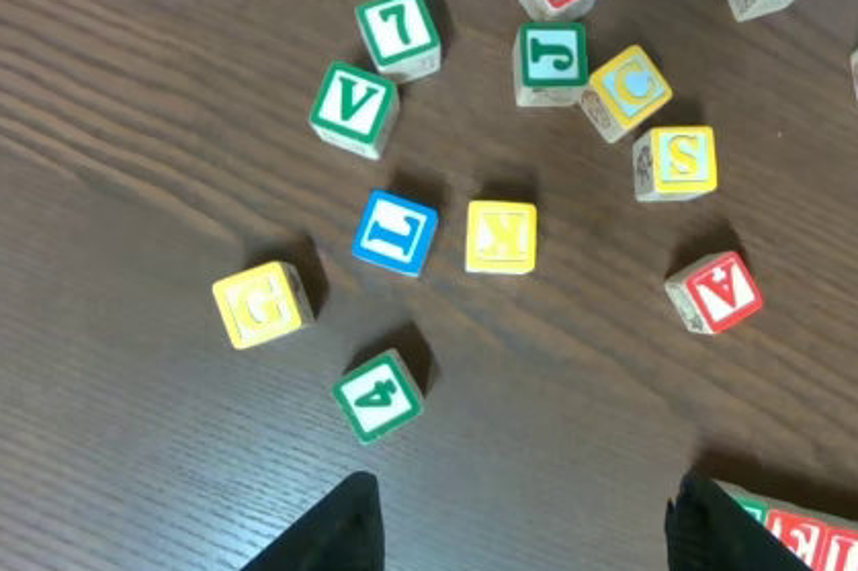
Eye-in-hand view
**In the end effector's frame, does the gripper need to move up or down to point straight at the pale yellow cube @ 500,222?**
down

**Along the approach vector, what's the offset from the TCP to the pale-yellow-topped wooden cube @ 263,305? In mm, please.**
176

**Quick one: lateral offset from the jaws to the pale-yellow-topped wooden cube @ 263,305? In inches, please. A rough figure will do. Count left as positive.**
+4

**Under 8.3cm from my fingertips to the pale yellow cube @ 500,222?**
no

